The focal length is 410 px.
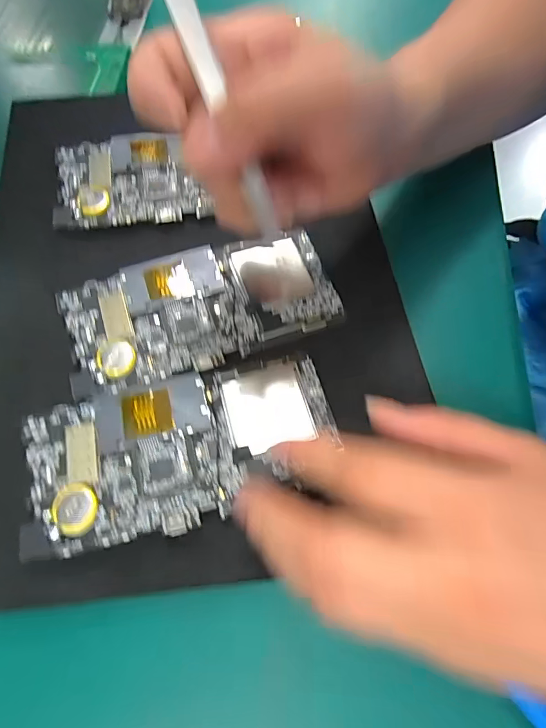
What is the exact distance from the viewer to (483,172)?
279 mm

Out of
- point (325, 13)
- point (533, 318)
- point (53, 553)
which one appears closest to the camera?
point (53, 553)

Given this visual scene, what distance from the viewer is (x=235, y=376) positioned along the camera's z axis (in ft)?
0.734

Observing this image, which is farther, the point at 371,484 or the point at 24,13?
the point at 24,13

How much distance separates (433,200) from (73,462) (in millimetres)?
270

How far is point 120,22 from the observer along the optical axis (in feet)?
1.311

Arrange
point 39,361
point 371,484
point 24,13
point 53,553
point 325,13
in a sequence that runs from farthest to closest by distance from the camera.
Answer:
point 325,13, point 24,13, point 39,361, point 53,553, point 371,484

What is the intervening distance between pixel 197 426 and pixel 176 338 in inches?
2.09

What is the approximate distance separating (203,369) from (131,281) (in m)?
0.071

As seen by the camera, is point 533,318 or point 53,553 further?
point 533,318

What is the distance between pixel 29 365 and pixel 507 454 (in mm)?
381

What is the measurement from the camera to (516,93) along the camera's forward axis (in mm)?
241

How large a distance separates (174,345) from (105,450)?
66mm

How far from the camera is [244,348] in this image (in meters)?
0.231

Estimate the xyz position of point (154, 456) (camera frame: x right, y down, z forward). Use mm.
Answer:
(-60, 46, 202)

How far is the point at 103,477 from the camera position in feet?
0.642

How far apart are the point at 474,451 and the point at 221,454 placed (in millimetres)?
110

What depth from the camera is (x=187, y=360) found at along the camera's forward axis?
22.5 centimetres

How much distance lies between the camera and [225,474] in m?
0.200

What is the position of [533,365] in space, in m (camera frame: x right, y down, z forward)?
(0.173, 0.001, 0.292)

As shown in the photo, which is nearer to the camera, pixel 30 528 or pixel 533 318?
pixel 30 528

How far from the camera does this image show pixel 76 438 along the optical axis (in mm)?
202

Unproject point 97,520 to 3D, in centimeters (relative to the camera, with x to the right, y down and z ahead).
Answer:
(-8.2, 7.3, 18.7)
